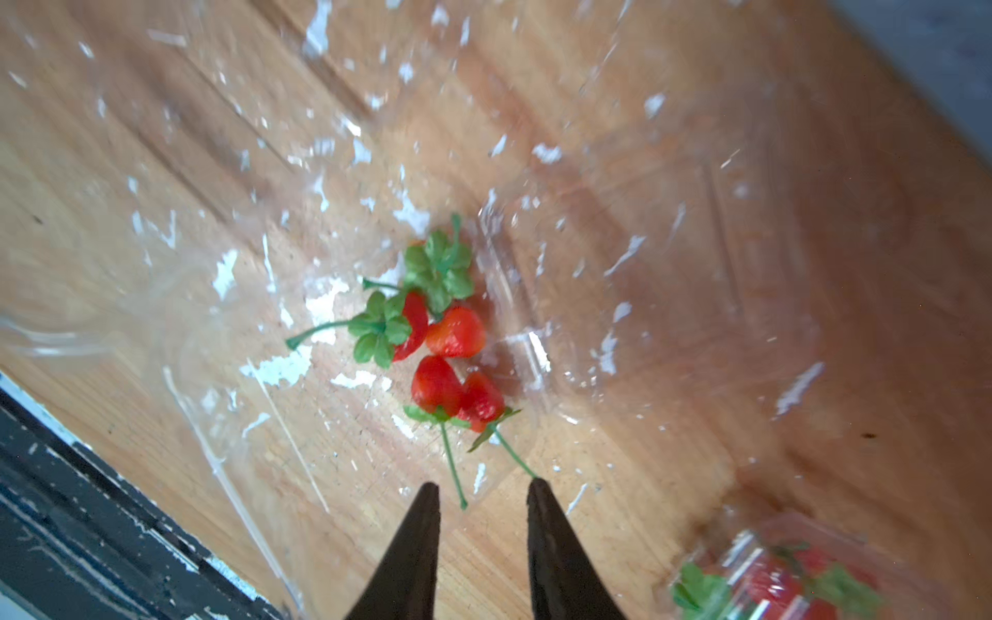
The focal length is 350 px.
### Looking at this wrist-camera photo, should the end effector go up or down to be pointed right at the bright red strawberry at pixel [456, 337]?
up

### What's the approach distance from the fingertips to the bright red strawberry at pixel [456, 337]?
5.6 centimetres

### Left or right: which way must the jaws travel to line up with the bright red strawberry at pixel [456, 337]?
left

